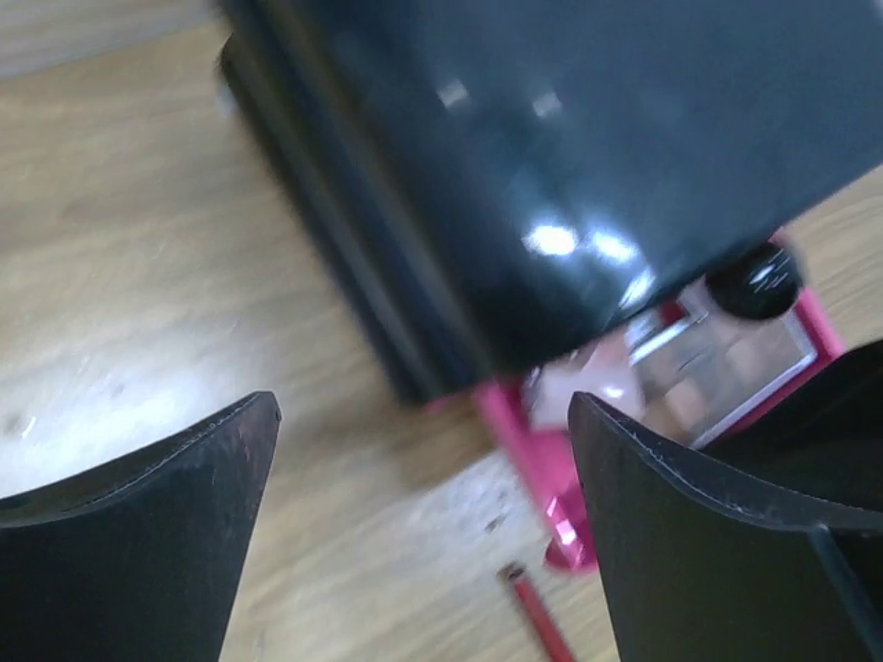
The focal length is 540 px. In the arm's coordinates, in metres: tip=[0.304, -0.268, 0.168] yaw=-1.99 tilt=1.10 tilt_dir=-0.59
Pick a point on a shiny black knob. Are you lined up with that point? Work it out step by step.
Shiny black knob: at (755, 288)
Going straight down, the gripper lands at: (346, 426)
Error right in the picture: about 0.111 m
Error up in the picture: about 0.039 m
Picture right, in the arm's axes = (cos(yaw), sin(yaw)) = (cos(-1.99), sin(-1.99)) = (-0.407, -0.913)
Picture up, in the arm's axes = (-sin(yaw), cos(yaw)) = (0.913, -0.407)
Move = error right * picture right + error up * picture up = 0.111 * (-0.407, -0.913) + 0.039 * (0.913, -0.407) = (-0.010, -0.117) m
New position = tip + move = (0.304, -0.268) + (-0.010, -0.117) = (0.294, -0.385) m
Distance to move = sqrt((-0.010)^2 + (-0.117)^2) = 0.117 m
Lined up (within 0.02 m)? 0.117 >= 0.02, so no
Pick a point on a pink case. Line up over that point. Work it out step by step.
Pink case: at (541, 458)
Going straight down, the gripper lands at: (346, 426)
Error right in the picture: about 0.066 m
Error up in the picture: about -0.016 m
Picture right, in the arm's axes = (cos(yaw), sin(yaw)) = (cos(-1.99), sin(-1.99)) = (-0.407, -0.913)
Picture up, in the arm's axes = (-sin(yaw), cos(yaw)) = (0.913, -0.407)
Move = error right * picture right + error up * picture up = 0.066 * (-0.407, -0.913) + (-0.016) * (0.913, -0.407) = (-0.041, -0.054) m
New position = tip + move = (0.304, -0.268) + (-0.041, -0.054) = (0.263, -0.322) m
Distance to move = sqrt((-0.041)^2 + (-0.054)^2) = 0.068 m
Lined up before the move (within 0.02 m)? 0.068 >= 0.02, so no
